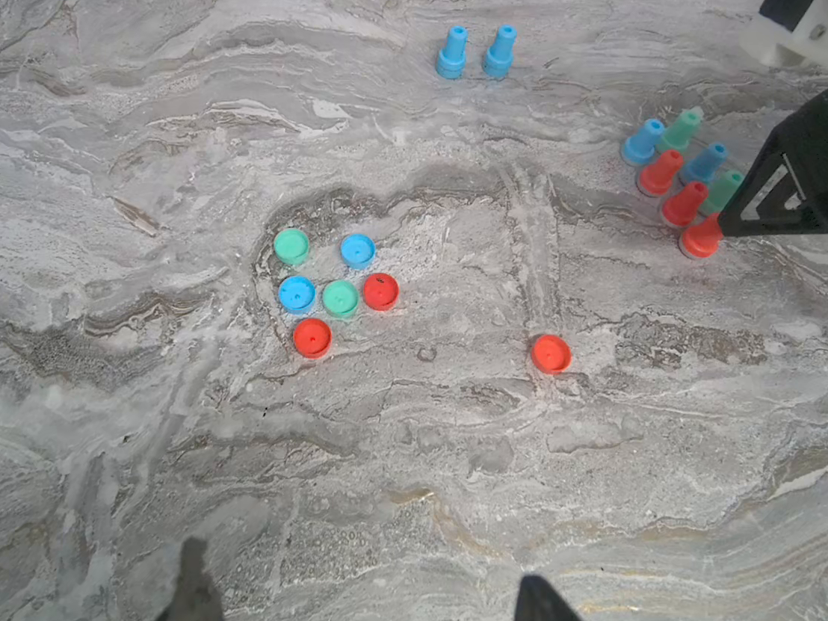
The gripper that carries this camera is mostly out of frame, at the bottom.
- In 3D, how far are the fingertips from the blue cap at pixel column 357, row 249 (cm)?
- The gap is 30.8 cm.
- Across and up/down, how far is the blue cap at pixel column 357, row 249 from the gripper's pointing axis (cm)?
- It's 0.8 cm left and 4.0 cm down in the gripper's frame.
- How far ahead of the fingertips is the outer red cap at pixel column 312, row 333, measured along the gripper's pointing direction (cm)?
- About 24.8 cm, forward only.
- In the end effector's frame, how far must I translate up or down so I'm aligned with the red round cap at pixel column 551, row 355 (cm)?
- It's 9.6 cm down.
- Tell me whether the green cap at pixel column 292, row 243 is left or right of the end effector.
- Left, judging by the image.
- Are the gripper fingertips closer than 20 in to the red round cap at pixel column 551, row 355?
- yes
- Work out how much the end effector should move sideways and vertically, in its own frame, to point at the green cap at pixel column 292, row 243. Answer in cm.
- It's 5.8 cm left and 3.5 cm down.
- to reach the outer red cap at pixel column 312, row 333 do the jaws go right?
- no
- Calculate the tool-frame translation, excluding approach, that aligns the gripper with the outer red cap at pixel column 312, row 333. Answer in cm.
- You'd move 3.9 cm left and 7.7 cm down.
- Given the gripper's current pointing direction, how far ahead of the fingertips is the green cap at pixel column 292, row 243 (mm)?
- It's 305 mm.
